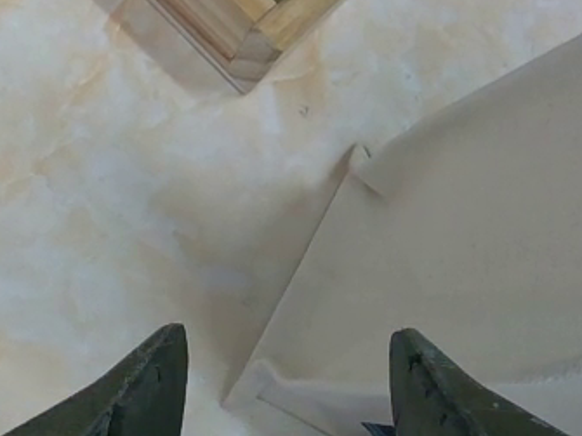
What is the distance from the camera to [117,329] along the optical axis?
0.292m

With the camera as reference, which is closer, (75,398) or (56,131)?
(75,398)

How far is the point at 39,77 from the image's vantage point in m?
0.303

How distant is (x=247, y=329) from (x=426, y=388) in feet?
0.685

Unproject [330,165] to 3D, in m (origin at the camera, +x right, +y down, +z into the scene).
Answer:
(0.020, -0.026, 0.344)

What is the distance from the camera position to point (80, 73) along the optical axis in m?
0.310

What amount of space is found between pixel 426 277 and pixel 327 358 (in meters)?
0.063

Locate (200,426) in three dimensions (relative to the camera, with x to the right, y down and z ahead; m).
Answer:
(-0.040, 0.093, 0.295)

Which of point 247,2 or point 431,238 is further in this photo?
point 247,2

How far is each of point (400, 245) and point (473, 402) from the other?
0.164m

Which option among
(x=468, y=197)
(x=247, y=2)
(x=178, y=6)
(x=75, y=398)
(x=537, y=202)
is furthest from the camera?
(x=178, y=6)

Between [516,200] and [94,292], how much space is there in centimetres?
17.9

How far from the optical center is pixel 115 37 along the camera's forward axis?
319 millimetres

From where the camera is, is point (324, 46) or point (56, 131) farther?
point (324, 46)

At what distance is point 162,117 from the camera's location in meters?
0.319

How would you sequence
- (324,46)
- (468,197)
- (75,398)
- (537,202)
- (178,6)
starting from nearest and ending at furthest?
(75,398) < (537,202) < (468,197) < (178,6) < (324,46)

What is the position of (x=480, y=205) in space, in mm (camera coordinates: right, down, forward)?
(62, -4, 224)

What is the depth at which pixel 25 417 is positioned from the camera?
27.2 cm

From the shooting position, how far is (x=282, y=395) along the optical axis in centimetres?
28.7

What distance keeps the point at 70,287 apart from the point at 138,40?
0.120 metres

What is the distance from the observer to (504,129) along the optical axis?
225mm

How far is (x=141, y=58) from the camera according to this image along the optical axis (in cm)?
32.1

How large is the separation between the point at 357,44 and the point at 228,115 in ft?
0.277
